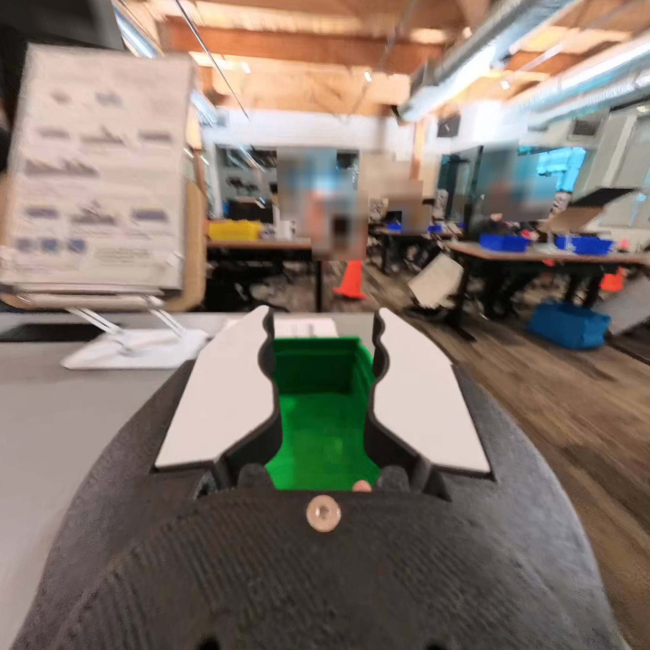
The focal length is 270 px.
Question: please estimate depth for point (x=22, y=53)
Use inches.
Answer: 27.2

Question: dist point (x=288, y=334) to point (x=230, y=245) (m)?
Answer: 1.274

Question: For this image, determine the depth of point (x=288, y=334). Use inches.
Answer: 26.4

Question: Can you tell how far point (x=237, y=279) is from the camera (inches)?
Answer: 89.7

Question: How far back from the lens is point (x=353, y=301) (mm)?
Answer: 3198

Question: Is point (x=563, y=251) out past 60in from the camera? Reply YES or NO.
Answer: YES

